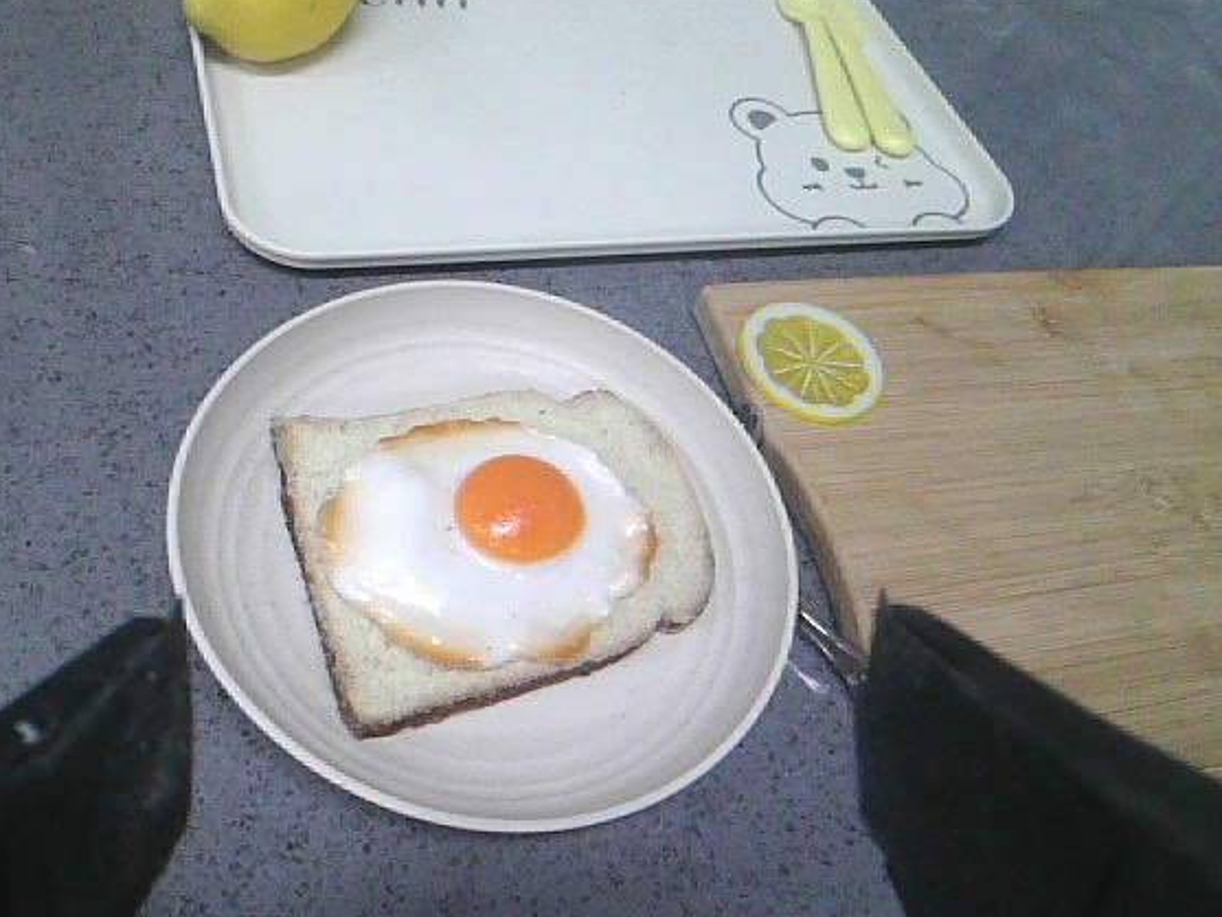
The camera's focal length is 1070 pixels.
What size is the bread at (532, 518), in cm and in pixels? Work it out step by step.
Physical size: about 13.5 cm
Edge pixels: (307, 583), (685, 475)
Size in the image = sqrt((685 - 307)^2 + (583 - 475)^2) = 393 px
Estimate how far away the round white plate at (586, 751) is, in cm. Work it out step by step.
Physical size: about 19.5 cm
Edge pixels: (196, 413), (767, 698)
Size in the image = sqrt((767 - 196)^2 + (698 - 413)^2) = 638 px
Depth = focal length * physical size / size in the image = 1070 * 19.5 / 638 = 32.7 cm
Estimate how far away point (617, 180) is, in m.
0.492
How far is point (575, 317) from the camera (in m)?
0.401
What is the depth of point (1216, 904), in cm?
6.4
